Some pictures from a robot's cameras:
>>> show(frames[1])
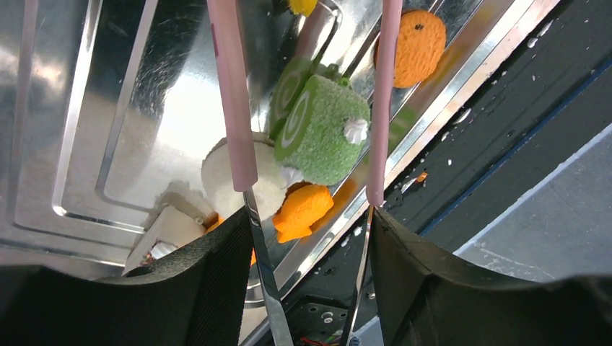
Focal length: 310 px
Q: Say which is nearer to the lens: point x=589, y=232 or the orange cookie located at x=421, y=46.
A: the orange cookie located at x=421, y=46
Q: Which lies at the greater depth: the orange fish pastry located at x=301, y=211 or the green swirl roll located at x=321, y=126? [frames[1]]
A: the orange fish pastry
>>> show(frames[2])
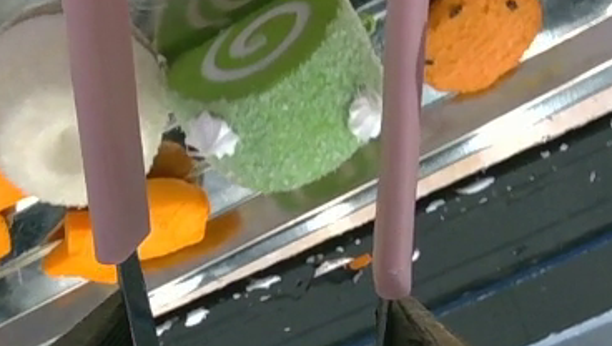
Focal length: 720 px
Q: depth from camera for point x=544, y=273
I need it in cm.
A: 32.6 centimetres
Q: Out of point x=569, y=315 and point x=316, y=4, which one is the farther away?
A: point x=569, y=315
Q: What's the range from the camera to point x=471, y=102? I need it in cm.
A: 25.7 centimetres
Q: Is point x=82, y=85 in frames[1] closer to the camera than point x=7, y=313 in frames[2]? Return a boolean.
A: true
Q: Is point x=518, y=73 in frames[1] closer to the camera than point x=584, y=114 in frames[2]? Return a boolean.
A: true
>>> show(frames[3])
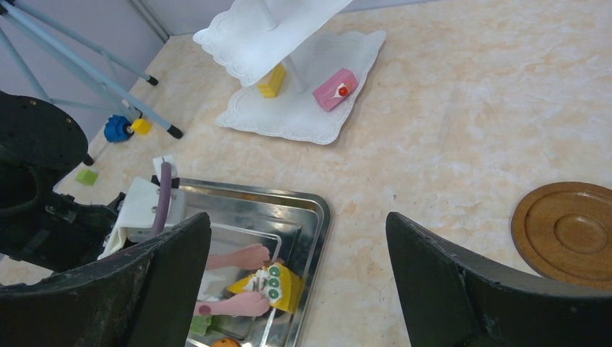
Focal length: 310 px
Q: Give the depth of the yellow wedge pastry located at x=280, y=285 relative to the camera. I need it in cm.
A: 35.1 centimetres
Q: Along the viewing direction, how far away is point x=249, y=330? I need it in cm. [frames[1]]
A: 35.1 centimetres
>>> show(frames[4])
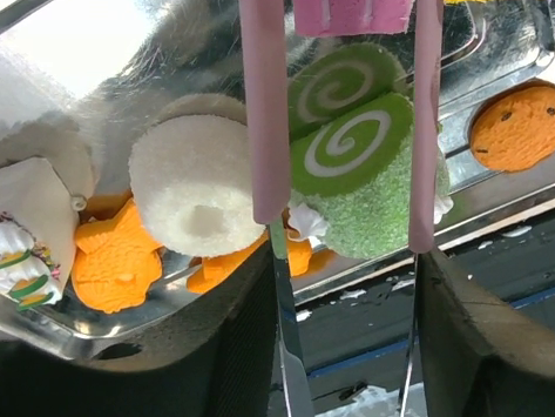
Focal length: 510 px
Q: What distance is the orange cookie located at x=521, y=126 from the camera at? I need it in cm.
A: 19.0 centimetres
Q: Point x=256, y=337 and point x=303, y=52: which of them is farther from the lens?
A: point x=303, y=52
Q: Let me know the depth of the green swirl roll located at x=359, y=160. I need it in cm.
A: 16.9 centimetres
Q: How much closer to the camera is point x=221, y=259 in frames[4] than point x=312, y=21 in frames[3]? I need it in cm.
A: 17.7 centimetres
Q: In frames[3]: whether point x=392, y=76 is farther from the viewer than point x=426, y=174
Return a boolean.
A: true
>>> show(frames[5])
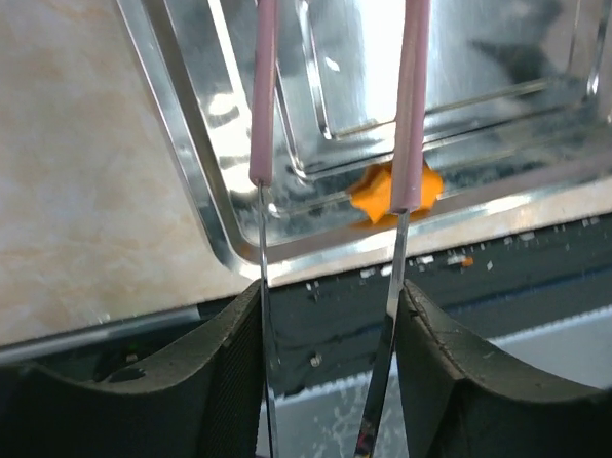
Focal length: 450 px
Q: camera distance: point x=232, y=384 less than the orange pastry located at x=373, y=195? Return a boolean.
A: true
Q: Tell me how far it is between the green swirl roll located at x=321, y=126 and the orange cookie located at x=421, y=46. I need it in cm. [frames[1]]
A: 7.7 centimetres
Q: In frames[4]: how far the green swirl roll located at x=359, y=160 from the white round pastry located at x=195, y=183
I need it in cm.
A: 5.7 centimetres
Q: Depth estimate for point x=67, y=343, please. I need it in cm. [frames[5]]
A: 31.8 centimetres
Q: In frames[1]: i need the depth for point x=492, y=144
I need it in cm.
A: 24.0 centimetres
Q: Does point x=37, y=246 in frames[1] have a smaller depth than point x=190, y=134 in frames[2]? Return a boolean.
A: false
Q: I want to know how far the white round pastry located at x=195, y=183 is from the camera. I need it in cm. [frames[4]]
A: 18.0 centimetres
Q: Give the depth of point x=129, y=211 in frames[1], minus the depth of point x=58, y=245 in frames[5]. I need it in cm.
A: -6.2 centimetres
